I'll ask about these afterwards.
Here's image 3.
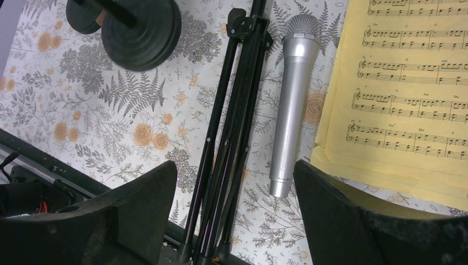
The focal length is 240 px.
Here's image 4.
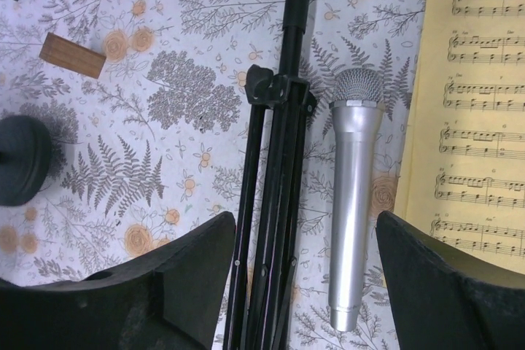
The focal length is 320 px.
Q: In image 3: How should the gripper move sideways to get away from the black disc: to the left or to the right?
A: right
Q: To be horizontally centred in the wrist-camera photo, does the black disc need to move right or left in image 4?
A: right
